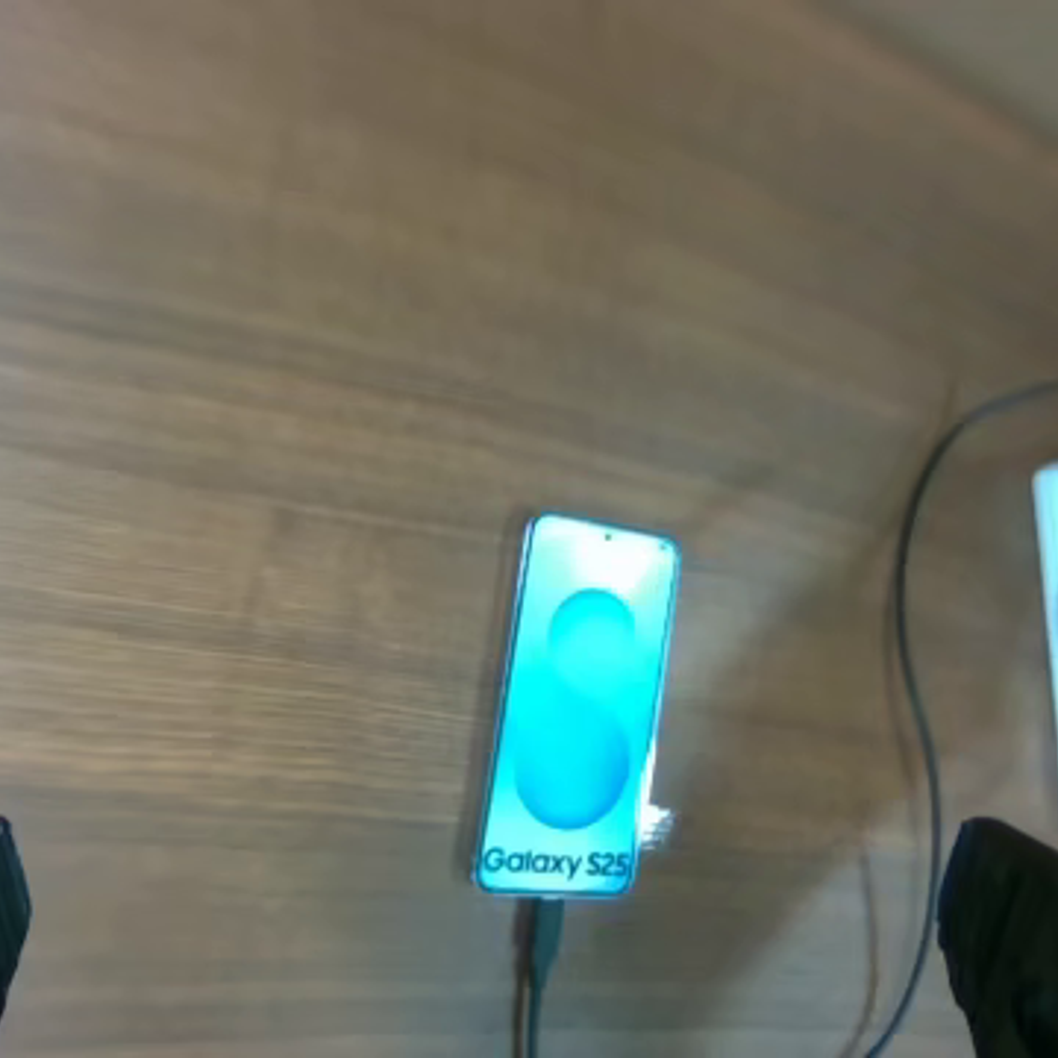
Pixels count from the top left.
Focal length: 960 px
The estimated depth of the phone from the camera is 37.2 cm.
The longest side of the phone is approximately 14.2 cm.
